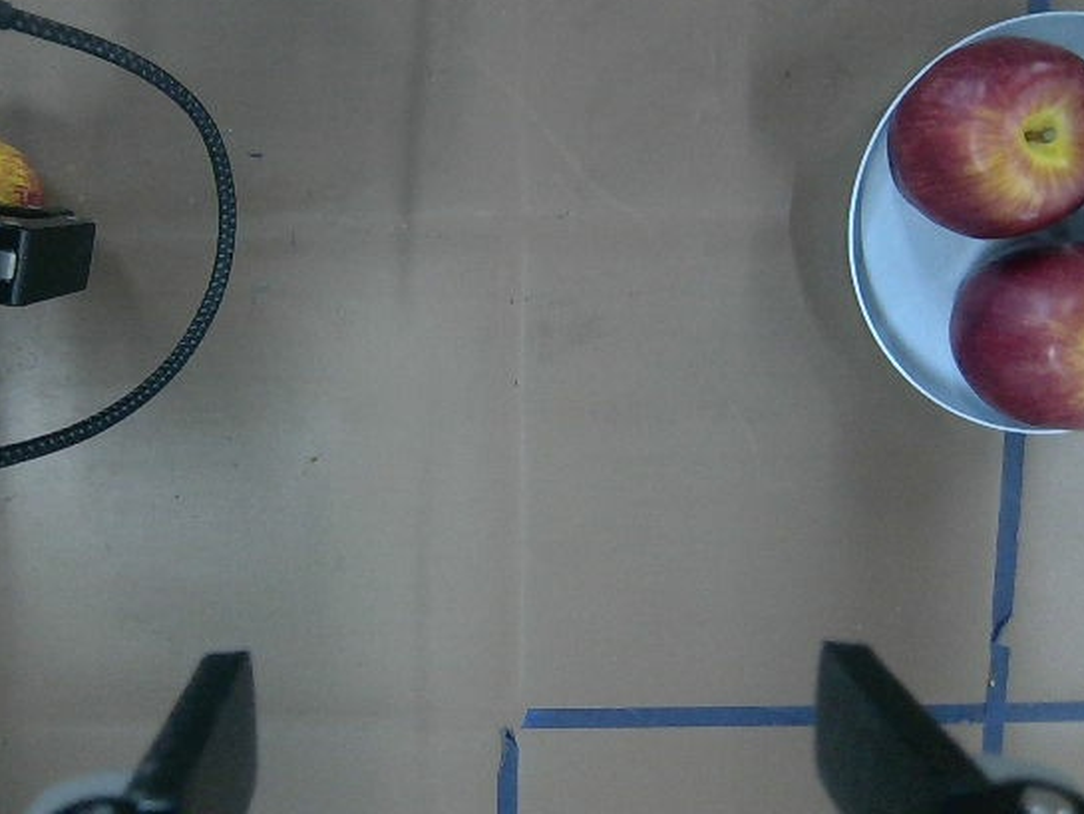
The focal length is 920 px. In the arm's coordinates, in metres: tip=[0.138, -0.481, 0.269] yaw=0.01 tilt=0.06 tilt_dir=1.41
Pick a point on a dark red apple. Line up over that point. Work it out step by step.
Dark red apple: pixel (989, 138)
Spot straight below the gripper: (486, 436)
Offset right in the image ≈ 0.191 m
Offset up in the image ≈ 0.121 m
Image right, in the arm's axes = (cos(yaw), sin(yaw)) = (cos(0.01), sin(0.01)) = (1.000, 0.010)
Image up, in the arm's axes = (-sin(yaw), cos(yaw)) = (-0.010, 1.000)
Move = offset right × image right + offset up × image up = 0.191 × (1.000, 0.010) + 0.121 × (-0.010, 1.000) = (0.190, 0.123) m
Goal = tip + move = (0.138, -0.481) + (0.190, 0.123) = (0.328, -0.358) m
Length of the move = √(0.190² + 0.123²) = 0.226 m
Lined up before the move (within 0.02 m)? 0.226 ≥ 0.02, so no
